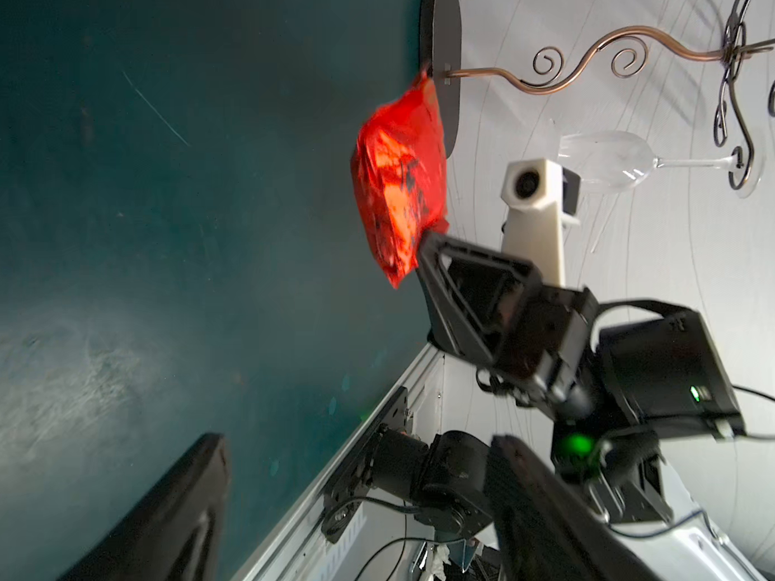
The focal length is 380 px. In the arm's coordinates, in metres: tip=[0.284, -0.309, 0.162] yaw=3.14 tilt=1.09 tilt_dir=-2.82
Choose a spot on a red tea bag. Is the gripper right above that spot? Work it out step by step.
Red tea bag: pixel (398, 160)
Where the gripper would land: (65, 336)
Gap right in the image ≈ 0.098 m
Gap up in the image ≈ 0.071 m
Image right, in the arm's axes = (cos(yaw), sin(yaw)) = (cos(3.14), sin(3.14)) = (-1.000, 0.002)
Image up, in the arm's axes = (-sin(yaw), cos(yaw)) = (-0.002, -1.000)
Move = gap right · image right + gap up · image up = 0.098 · (-1.000, 0.002) + 0.071 · (-0.002, -1.000) = (-0.098, -0.071) m
Target = tip + move = (0.284, -0.309) + (-0.098, -0.071) = (0.186, -0.380) m
Distance to move = √((-0.098)² + (-0.071)²) = 0.121 m
Lined up (within 0.02 m)? 0.121 ≥ 0.02, so no
